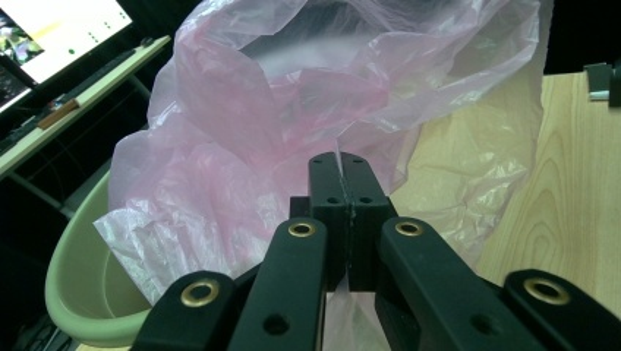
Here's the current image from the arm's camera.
> The spot at (359,290) and the lit screen: which one is nearer to the camera?
The spot at (359,290)
> What's the front-to-back distance from the spot at (588,278) to the spot at (2,196), relative to the camera?
About 1.22m
